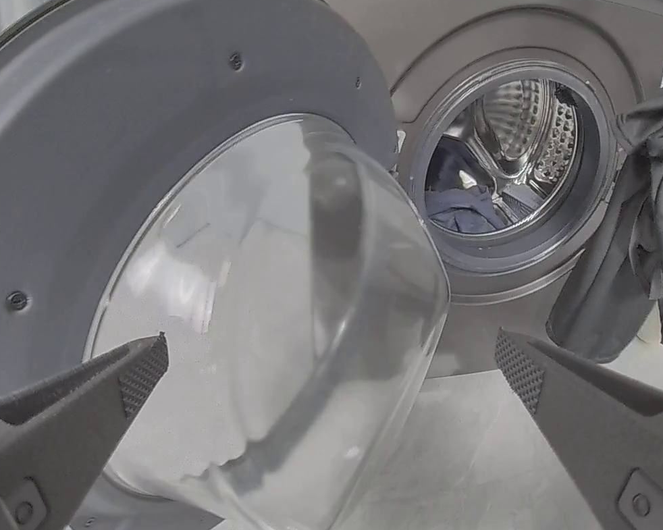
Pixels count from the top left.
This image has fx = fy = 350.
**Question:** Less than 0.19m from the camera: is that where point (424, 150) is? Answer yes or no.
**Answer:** No

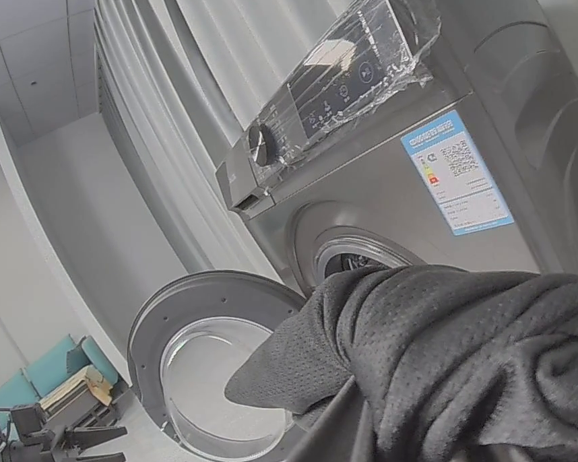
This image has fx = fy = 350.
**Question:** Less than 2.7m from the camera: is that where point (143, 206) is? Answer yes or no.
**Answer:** No

